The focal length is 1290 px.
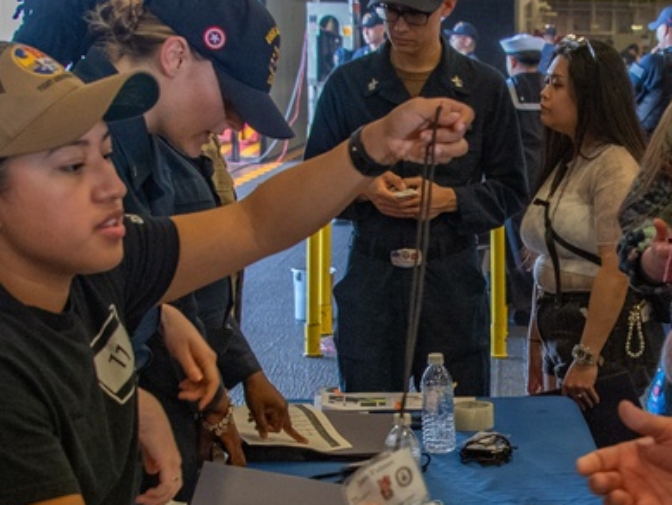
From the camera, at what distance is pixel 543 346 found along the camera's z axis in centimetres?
439

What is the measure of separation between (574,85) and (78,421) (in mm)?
2711

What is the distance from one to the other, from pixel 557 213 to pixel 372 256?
27.0 inches

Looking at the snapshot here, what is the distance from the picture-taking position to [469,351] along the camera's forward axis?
12.6 feet

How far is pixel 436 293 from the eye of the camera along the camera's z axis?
3.78 meters

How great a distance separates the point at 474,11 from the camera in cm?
2081

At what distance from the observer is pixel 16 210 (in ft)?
5.55

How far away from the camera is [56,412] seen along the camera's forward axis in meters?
1.66

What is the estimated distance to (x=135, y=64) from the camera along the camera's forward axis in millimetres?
2549

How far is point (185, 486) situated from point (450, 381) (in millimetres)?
785

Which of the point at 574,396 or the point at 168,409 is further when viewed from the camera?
the point at 574,396

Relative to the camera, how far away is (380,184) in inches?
142

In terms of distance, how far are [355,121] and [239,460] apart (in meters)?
1.32

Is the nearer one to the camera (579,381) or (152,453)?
(152,453)

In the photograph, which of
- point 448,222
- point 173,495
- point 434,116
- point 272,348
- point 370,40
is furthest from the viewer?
point 370,40

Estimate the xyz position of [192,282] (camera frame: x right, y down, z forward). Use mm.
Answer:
(-238, 53, 2257)

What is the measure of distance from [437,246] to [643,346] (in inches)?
29.9

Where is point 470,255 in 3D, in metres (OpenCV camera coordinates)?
(0.40, 0.01, 3.87)

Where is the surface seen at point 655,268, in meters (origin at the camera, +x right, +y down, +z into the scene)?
(0.59, 0.03, 2.33)

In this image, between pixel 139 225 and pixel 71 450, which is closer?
pixel 71 450

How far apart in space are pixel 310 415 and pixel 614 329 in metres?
1.17

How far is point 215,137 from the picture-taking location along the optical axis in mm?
3069

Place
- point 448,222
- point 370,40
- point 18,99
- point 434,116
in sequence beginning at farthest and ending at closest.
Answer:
point 370,40 → point 448,222 → point 434,116 → point 18,99
